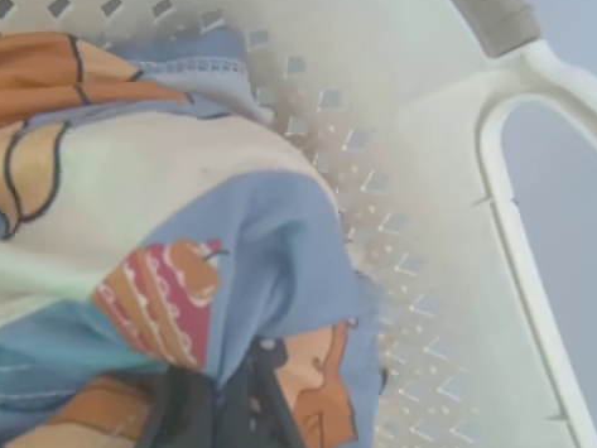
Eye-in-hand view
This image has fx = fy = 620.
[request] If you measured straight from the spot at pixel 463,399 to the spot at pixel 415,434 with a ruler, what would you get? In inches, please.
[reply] 0.8
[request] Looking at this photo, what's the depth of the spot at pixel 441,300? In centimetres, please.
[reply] 16.1
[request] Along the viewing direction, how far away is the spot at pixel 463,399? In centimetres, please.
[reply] 16.2
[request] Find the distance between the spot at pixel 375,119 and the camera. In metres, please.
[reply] 0.154
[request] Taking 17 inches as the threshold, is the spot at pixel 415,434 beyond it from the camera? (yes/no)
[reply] no
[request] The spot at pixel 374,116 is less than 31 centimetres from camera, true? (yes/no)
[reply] yes
